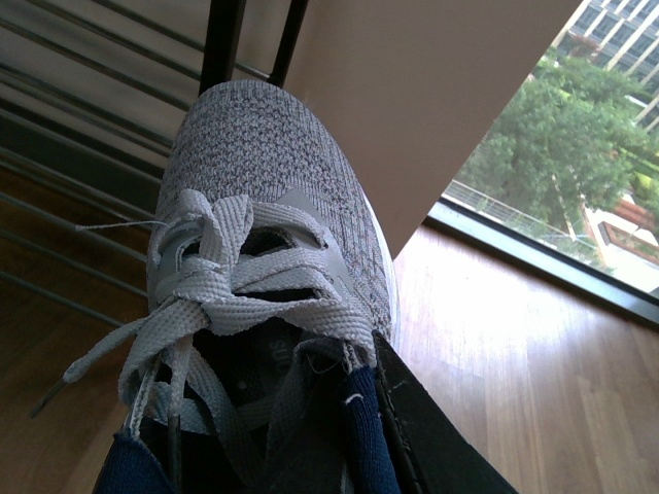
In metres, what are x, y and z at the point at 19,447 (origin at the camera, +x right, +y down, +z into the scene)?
(-0.368, 0.232, 0.482)

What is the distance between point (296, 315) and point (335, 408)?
0.018m

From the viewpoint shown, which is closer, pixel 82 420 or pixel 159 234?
pixel 159 234

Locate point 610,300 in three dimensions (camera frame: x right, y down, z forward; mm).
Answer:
(769, 132, 1115)

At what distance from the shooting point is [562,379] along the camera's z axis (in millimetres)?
858

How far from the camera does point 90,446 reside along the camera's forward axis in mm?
505

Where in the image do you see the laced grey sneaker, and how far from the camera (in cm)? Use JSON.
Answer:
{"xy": [258, 154], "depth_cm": 15.3}

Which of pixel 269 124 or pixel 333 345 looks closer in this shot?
pixel 333 345

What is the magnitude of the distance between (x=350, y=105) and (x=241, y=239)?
375 millimetres

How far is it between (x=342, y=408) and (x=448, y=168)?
1.407 ft

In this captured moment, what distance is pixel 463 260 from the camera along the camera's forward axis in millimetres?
1010

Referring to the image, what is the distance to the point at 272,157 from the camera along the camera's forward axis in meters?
0.154

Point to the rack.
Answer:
(222, 41)

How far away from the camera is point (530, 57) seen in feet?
1.204

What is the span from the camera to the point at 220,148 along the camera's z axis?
155 millimetres

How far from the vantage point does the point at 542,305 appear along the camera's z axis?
1.004 meters

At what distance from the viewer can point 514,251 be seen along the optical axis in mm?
1101

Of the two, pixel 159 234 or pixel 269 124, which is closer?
pixel 159 234
